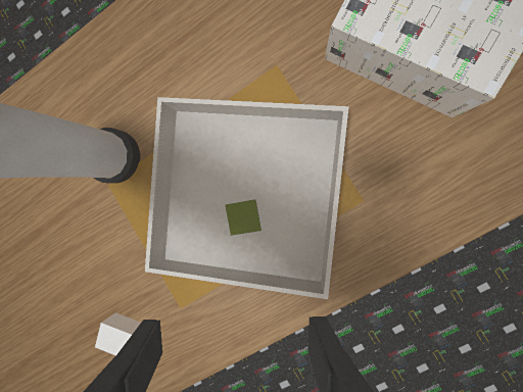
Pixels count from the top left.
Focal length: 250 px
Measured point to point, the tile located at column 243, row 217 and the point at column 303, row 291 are 5.4 in apart.
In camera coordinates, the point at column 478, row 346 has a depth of 45.7 in.
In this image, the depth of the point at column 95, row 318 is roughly 17.6 in.
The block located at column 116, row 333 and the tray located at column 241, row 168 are 12.9 in apart.
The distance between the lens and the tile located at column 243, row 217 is 15.5 in.
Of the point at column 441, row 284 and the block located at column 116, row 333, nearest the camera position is the block located at column 116, row 333.
